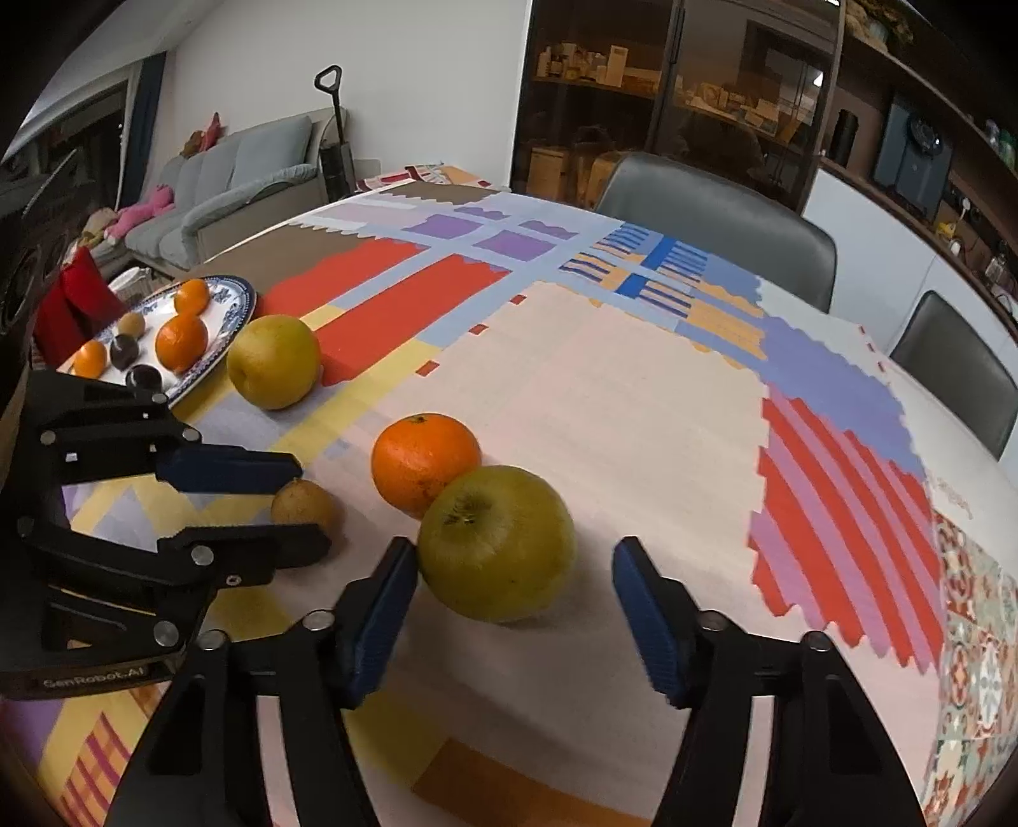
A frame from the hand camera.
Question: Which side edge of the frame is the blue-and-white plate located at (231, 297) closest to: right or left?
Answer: Left.

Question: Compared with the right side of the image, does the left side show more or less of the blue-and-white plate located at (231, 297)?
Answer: More.

